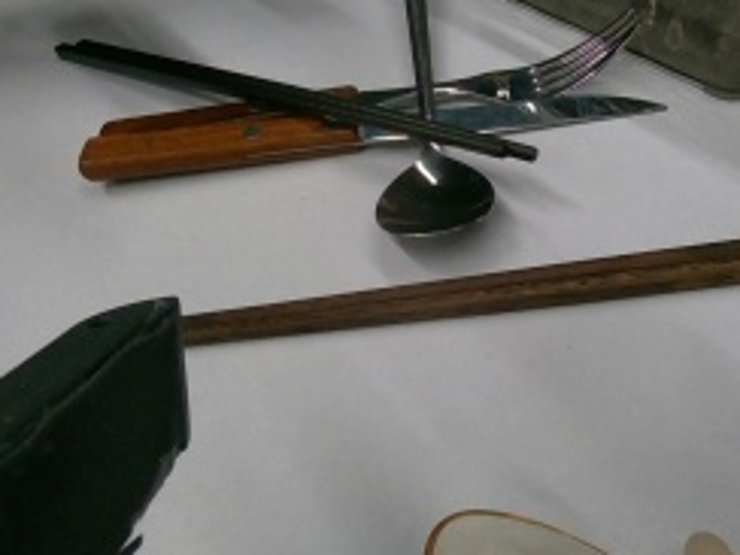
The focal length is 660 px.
The distance from the camera to the surface at (732, 207) is 7.3 inches.
The surface at (201, 198) has a depth from the camera of 9.2 inches.
As the crow flies, the surface at (335, 429) to the surface at (362, 247) is 2.4 inches.
The camera is separated from the surface at (571, 28) by 10.3 inches.
The distance separating the surface at (532, 298) and the surface at (201, 198) is roughly 4.8 inches.
Measured from the camera, the farther of the surface at (362, 247) and the surface at (335, 429) is the surface at (362, 247).
The surface at (532, 298) sits 6.9 inches from the camera.
